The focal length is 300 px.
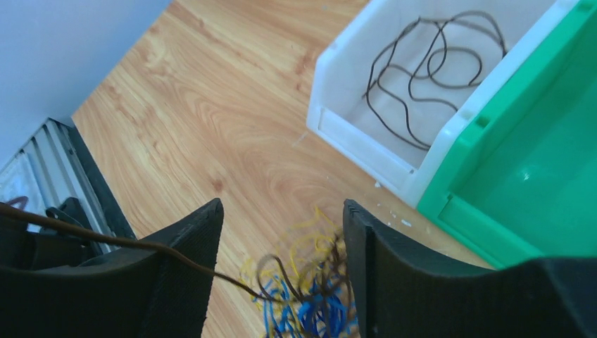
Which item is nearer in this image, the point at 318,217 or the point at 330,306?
the point at 330,306

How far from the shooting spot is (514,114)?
0.195 metres

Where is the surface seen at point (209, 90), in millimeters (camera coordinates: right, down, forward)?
(-113, -100, 395)

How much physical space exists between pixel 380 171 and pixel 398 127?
0.063 m

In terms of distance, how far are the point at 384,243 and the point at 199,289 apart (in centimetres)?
7.0

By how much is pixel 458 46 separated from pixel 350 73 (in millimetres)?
109

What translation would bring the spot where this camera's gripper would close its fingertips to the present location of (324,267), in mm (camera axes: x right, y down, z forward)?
(30, 66, 109)

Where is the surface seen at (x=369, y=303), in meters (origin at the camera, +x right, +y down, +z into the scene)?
(0.024, 0.044, 0.098)

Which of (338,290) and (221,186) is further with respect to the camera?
(221,186)

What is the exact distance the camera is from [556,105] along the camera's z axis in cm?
22.8

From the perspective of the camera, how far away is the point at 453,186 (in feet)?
0.668

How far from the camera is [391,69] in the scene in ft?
0.950

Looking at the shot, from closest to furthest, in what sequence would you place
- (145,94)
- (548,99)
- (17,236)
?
(548,99)
(17,236)
(145,94)

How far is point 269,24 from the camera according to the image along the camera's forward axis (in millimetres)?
395

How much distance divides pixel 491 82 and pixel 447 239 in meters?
0.117

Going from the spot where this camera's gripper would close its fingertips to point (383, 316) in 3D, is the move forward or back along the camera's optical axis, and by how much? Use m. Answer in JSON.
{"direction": "back", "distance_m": 0.066}

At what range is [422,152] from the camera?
25.7cm

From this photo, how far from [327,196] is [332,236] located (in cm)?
3.7

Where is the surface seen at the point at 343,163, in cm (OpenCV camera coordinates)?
(4.5, -0.4, 28.6)

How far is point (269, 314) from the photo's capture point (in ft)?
0.862

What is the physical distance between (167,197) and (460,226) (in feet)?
1.006

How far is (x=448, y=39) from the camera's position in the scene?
281 mm

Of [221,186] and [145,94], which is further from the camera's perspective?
[145,94]

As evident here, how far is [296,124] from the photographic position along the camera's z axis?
1.057 ft

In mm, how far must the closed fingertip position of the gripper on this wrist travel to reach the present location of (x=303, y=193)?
143

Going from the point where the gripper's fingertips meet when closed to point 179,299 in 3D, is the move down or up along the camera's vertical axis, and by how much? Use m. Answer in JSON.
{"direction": "down", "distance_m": 0.021}

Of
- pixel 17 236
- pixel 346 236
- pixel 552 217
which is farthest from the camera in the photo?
pixel 17 236
